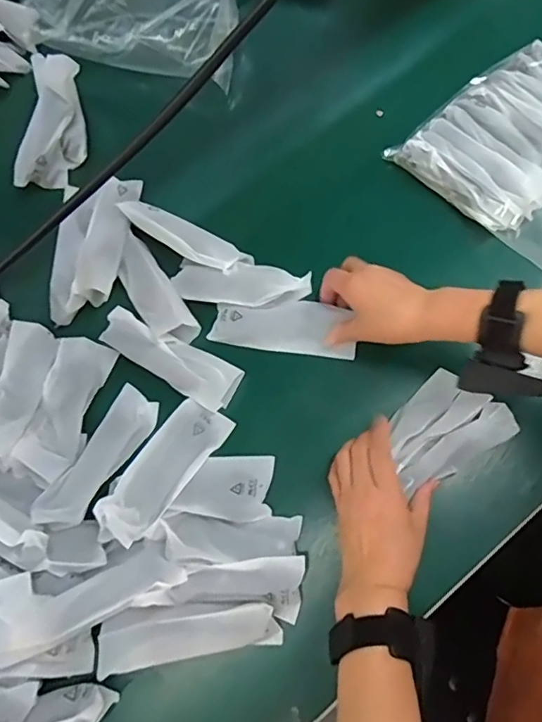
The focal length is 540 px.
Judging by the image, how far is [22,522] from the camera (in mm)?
504

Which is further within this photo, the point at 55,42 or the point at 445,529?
the point at 55,42

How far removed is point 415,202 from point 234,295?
1.031 ft

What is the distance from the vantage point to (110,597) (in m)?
0.492

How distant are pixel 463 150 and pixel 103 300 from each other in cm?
42.5

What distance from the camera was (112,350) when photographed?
59.7 centimetres

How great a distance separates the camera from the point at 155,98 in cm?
71.0

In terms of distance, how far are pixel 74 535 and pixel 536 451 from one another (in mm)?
462

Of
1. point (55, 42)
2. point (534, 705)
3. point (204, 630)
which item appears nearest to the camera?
point (534, 705)

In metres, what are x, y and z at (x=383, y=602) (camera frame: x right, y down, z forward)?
(0.090, 0.188, 0.432)

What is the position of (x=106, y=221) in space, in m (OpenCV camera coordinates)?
(-0.176, -0.153, 0.599)

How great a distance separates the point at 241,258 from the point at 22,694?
0.436 metres

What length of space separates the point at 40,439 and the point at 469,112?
569 mm

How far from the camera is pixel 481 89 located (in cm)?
58.4

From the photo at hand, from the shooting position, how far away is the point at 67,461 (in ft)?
1.781

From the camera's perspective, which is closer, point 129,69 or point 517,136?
point 517,136

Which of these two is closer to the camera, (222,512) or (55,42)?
(222,512)

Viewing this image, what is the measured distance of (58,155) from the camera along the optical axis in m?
0.651

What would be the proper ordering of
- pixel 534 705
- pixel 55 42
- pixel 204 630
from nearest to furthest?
pixel 534 705, pixel 204 630, pixel 55 42

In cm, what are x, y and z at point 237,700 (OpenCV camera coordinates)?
(-2.7, 29.7, 50.4)

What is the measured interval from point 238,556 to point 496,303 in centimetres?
31.5

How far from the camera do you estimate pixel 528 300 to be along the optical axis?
40.7 centimetres

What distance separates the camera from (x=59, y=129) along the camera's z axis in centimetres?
64.1
